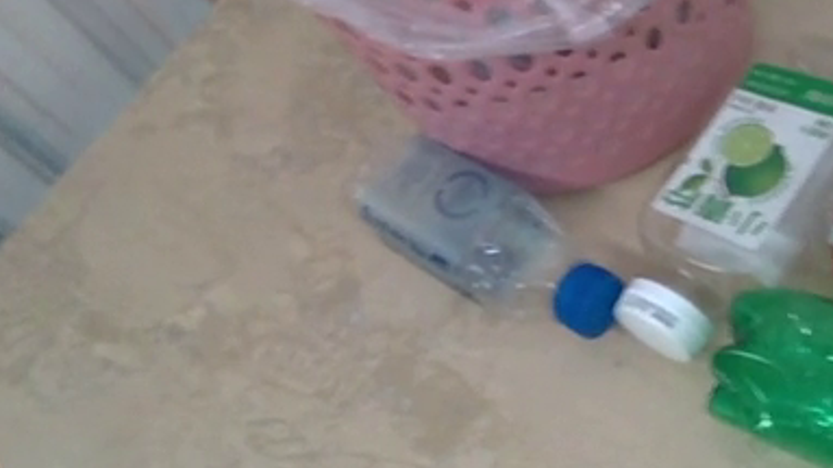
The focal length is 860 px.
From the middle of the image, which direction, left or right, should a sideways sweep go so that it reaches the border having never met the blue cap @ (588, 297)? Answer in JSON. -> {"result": "left"}
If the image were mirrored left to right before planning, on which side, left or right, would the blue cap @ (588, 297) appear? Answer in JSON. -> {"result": "left"}
